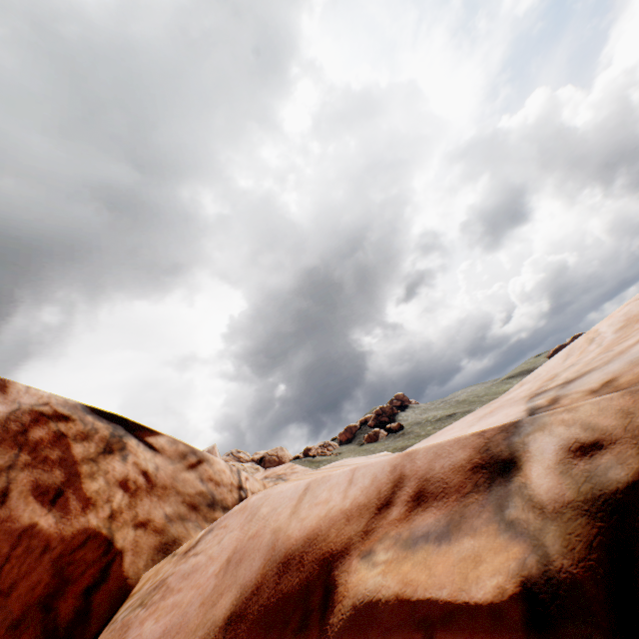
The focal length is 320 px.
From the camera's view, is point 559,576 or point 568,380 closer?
point 559,576

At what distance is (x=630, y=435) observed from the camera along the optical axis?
2.04 m

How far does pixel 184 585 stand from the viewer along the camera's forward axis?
423 cm

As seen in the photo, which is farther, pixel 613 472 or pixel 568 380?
pixel 568 380

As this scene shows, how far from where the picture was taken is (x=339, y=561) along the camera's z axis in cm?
270

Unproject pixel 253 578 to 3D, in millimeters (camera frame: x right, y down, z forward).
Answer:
(-693, 2704, 3334)

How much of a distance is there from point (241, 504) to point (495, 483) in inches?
167

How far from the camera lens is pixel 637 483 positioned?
178 cm

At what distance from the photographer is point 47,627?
167 inches

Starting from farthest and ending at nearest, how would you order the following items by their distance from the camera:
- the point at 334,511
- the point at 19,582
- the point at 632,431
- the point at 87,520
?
the point at 87,520, the point at 19,582, the point at 334,511, the point at 632,431

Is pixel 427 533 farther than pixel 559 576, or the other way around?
pixel 427 533

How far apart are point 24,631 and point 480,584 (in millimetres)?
5770

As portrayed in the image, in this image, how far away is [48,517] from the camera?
4.85 metres

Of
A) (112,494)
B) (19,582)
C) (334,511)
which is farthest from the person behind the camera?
(112,494)

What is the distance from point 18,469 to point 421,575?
6052 millimetres

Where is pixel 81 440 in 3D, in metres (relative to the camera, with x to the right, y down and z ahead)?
(-4.52, 2.30, 6.07)

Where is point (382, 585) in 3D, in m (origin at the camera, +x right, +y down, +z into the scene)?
(0.44, 1.86, 2.24)

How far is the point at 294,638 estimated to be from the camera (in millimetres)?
2361

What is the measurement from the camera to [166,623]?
379 cm

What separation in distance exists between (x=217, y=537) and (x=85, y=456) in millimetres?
3137

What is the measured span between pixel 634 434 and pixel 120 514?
23.1 ft

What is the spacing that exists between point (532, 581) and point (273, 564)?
2538 mm

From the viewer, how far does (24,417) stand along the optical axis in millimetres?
5465
